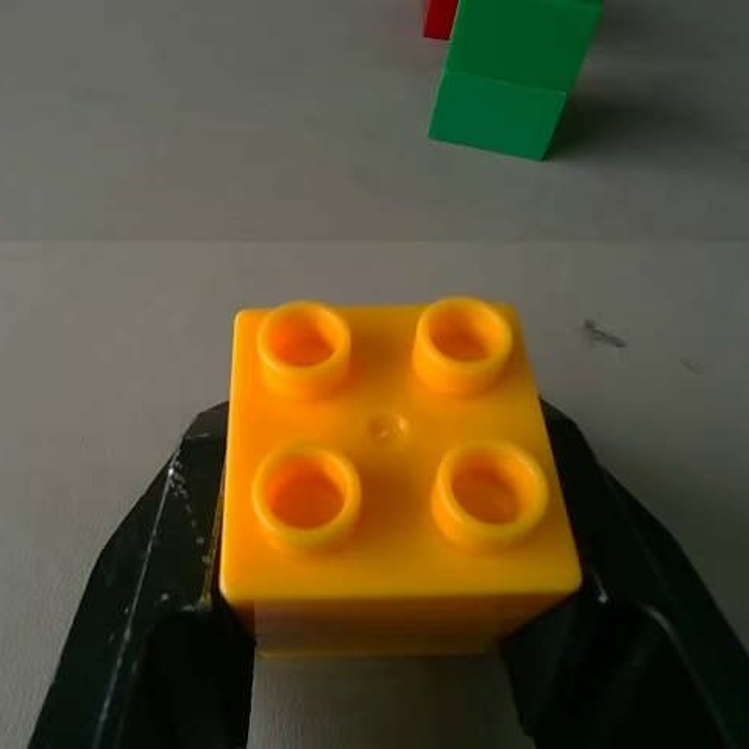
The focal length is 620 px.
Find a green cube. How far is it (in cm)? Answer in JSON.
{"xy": [482, 113], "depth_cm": 16.5}
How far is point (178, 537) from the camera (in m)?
0.066
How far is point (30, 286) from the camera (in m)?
0.137
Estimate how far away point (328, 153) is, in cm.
17.2
